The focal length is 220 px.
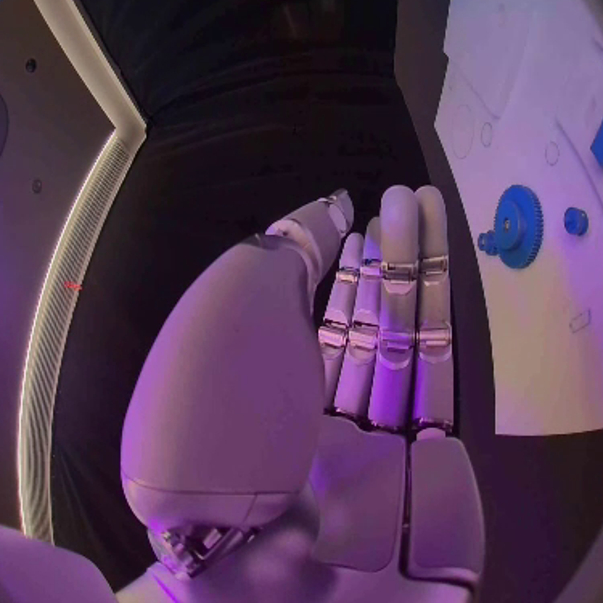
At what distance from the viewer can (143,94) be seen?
1117 mm

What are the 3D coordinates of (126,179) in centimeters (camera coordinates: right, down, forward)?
(-118.6, -65.4, 110.2)

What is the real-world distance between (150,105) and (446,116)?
192.6 centimetres

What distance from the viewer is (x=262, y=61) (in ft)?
3.010

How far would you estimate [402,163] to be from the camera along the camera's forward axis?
0.697 metres

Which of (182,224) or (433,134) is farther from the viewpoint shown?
(182,224)

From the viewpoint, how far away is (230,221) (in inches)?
31.02

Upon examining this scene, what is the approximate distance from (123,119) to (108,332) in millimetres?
1322

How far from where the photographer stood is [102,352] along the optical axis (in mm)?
754

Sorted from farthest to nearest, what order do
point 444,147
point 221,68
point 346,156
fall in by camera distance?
point 221,68
point 346,156
point 444,147

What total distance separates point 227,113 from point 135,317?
960mm

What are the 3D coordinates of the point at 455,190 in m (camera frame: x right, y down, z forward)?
(0.235, -0.130, 0.269)

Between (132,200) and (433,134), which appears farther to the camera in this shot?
(132,200)

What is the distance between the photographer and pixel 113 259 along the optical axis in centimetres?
89.5

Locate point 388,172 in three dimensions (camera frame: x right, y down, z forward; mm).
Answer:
(315, -363, 700)

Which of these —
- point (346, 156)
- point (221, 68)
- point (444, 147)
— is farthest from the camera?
point (221, 68)

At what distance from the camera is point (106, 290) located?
84.6 cm

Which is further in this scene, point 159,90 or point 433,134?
point 159,90

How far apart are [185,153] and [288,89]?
0.620 metres

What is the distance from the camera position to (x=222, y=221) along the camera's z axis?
0.796 metres

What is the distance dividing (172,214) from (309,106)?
0.755 meters

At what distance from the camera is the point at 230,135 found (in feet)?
3.065

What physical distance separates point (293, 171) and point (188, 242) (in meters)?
0.478
